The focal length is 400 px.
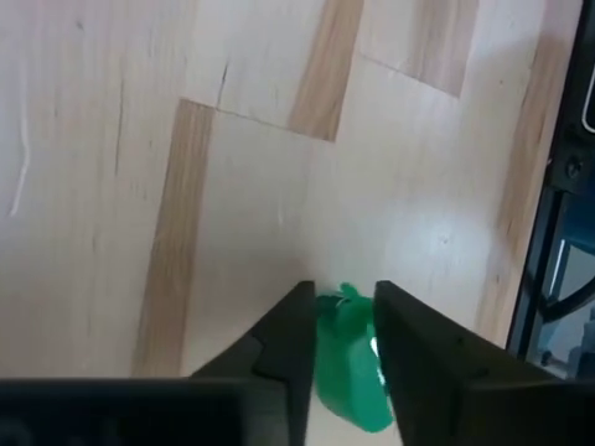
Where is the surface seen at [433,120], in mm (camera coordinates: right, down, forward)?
(44, -33, 127)

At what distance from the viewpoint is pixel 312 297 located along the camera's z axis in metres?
0.09

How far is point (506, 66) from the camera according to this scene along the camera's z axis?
0.14 m

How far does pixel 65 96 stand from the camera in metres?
0.08

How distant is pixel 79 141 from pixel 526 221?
0.505ft

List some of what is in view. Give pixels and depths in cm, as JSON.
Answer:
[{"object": "small green stapler remover", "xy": [347, 371], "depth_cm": 9.9}]

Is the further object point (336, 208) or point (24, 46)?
point (336, 208)

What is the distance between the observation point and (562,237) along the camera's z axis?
164 millimetres

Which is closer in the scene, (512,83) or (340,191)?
(340,191)

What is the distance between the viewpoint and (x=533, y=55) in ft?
0.47

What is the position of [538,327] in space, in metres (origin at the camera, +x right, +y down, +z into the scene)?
(0.105, 0.046, 0.169)

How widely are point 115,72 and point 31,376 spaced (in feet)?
0.22

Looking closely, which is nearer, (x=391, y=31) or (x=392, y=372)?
(x=392, y=372)

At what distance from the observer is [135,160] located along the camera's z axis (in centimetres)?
9.1

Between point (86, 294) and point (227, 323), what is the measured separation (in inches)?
1.36

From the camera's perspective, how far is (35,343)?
87 millimetres

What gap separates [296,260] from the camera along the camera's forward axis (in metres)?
0.11
